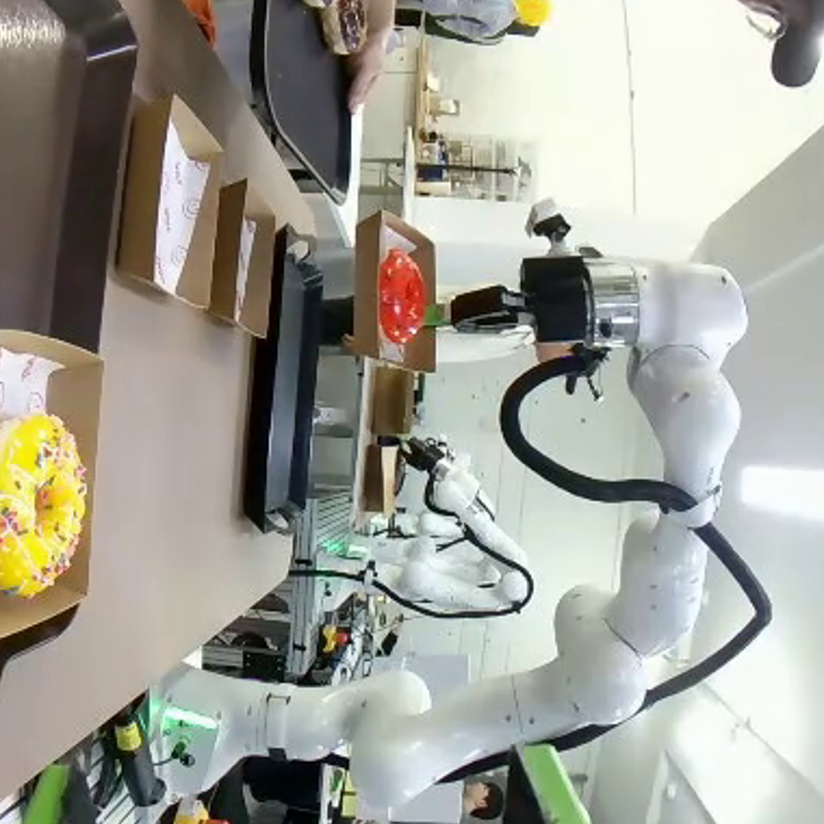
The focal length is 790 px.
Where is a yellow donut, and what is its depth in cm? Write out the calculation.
Location: (27, 482)
Endpoints: (22, 595), (36, 415)
Span in the image = √((36 − 22)² + (595 − 415)²) = 181 px
True span ≈ 9.3 cm
Depth = focal length × true span / span in the image = 790 × 9.3 / 181 = 40.6 cm
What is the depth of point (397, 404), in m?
2.710
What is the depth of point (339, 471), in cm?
270.4
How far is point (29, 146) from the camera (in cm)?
39.7
